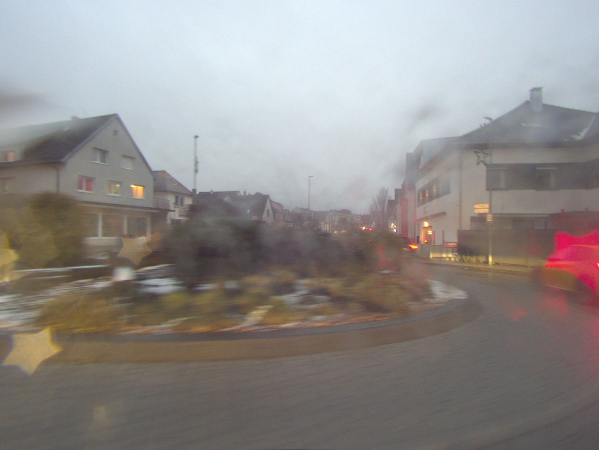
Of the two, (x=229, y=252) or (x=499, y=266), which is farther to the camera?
(x=499, y=266)

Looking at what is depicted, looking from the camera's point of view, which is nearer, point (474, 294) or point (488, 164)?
point (474, 294)

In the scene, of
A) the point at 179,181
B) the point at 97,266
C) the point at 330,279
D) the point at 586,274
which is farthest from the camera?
the point at 179,181

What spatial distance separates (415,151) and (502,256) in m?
20.4

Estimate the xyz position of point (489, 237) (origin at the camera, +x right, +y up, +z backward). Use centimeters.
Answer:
(1118, -72, -2188)

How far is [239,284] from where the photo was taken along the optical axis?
19.7ft

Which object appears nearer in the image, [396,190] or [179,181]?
[396,190]

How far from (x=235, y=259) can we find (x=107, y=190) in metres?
35.7

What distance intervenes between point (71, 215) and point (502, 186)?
2507 cm

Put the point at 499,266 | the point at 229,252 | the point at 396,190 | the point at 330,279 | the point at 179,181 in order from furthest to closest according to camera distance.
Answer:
the point at 179,181 → the point at 396,190 → the point at 499,266 → the point at 330,279 → the point at 229,252

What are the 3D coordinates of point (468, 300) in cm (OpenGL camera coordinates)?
(328, -140, -721)

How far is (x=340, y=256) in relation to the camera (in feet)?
26.3

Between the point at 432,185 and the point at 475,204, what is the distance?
896 cm

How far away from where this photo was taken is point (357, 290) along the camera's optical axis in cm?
660

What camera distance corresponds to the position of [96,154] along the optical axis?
35.0 metres

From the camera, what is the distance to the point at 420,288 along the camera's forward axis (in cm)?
691

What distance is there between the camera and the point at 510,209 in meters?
24.4

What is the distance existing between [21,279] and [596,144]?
2847 cm

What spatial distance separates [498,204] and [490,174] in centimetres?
203

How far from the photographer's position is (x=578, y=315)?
6.88 metres

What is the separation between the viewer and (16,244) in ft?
24.5

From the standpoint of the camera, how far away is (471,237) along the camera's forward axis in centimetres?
2322

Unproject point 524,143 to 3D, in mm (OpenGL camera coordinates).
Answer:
(14752, 5133, -24413)
